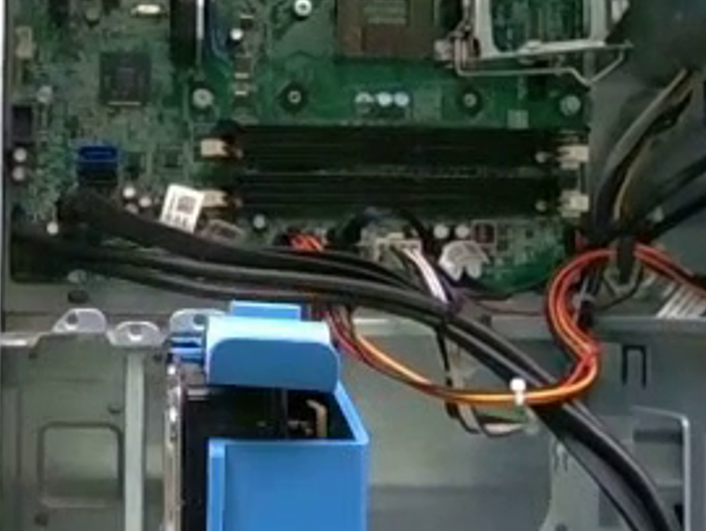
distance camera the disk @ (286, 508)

It's 12.6 centimeters away.

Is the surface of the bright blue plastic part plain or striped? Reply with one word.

Plain

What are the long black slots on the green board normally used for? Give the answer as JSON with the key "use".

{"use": "holding memory modules"}

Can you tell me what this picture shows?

It shows the inside of a computer, with a green circuit board at the top, bundles of cables across the middle and a blue plastic holder at the bottom.

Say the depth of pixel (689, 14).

I'd say 39.2 centimeters.

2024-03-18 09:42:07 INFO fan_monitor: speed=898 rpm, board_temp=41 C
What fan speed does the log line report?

The log line reports a fan speed of 898 rpm.

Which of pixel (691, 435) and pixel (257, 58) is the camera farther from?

That's pixel (257, 58).

